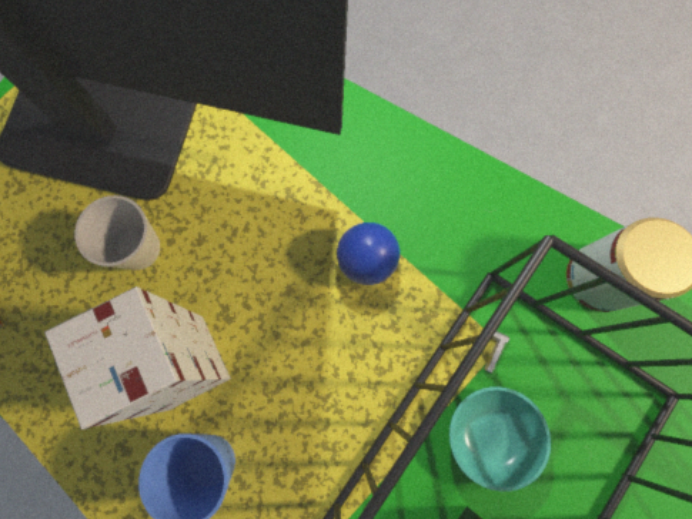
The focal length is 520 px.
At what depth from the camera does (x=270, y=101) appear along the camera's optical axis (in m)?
0.461

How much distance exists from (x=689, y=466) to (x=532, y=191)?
1.047 feet

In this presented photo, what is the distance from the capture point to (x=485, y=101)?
1581 mm

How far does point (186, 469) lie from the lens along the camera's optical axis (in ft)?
1.716

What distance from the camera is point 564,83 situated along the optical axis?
1.601 metres

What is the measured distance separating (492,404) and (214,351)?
293mm

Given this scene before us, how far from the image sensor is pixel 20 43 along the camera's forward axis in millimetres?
414

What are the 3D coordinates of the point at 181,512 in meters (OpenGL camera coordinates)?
(-0.146, -0.225, -0.452)

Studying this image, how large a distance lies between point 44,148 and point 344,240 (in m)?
0.378

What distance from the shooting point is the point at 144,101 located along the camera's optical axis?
60.7cm

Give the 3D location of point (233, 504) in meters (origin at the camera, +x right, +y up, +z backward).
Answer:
(-0.116, -0.250, -0.524)

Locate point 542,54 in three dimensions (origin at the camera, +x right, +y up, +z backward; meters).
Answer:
(0.591, 0.621, -1.620)

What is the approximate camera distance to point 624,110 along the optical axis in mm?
1587

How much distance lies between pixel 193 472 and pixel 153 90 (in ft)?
1.272

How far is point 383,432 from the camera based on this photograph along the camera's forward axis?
1.754 feet

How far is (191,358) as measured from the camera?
1.397 ft
